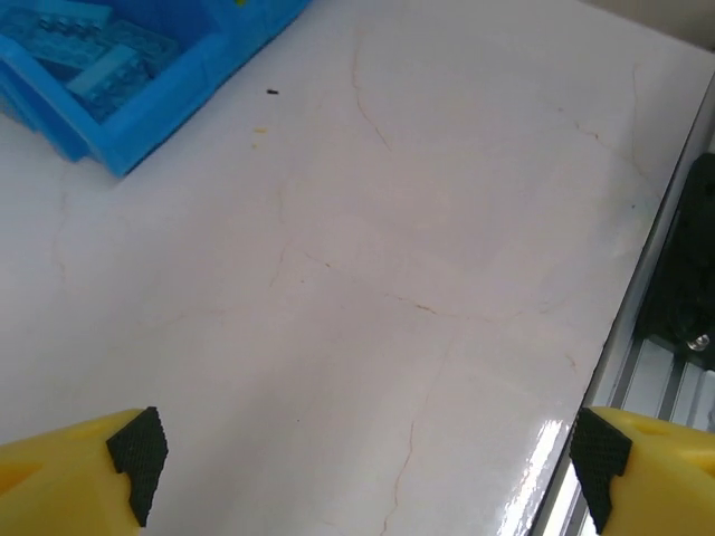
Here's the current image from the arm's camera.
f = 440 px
Question: the camera and point column 652, row 171 less than 8.3 inches apart?
A. No
B. Yes
Answer: A

Question: Depth reading at point column 69, row 371?
A. 87.6 inches
B. 10.9 inches
C. 43.7 inches
D. 21.8 inches
Answer: B

Question: what depth is point column 210, row 191 at
A. 28.4 inches
B. 6.5 inches
C. 13.6 inches
Answer: C

Question: Between point column 670, row 471 and point column 150, row 476, which is at greater depth?
A. point column 670, row 471
B. point column 150, row 476
Answer: B

Question: Please report the distance between the lens and point column 630, row 56.
A. 17.9 inches
B. 34.9 inches
Answer: A

Question: For this image, determine the depth of point column 184, row 206.
A. 3.5 inches
B. 13.3 inches
C. 6.8 inches
Answer: B

